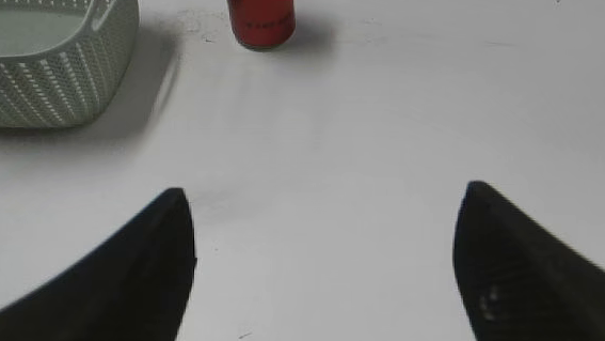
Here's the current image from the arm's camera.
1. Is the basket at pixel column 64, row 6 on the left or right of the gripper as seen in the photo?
left
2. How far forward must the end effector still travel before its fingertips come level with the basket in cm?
35.9
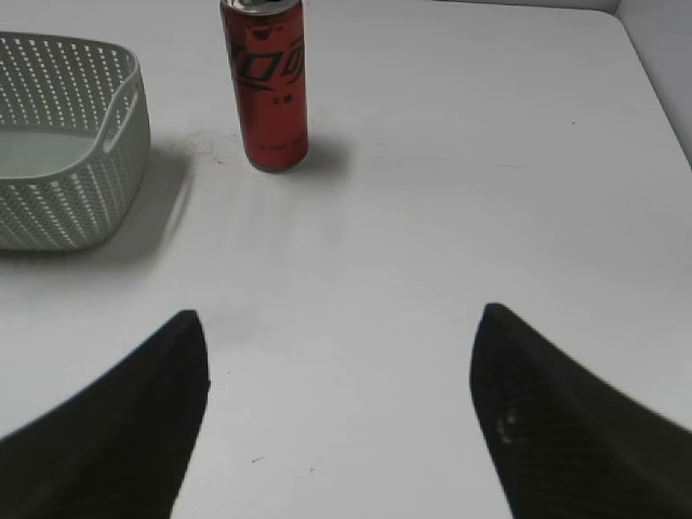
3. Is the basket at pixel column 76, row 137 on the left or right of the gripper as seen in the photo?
left
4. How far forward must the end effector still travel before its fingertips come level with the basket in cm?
35.9
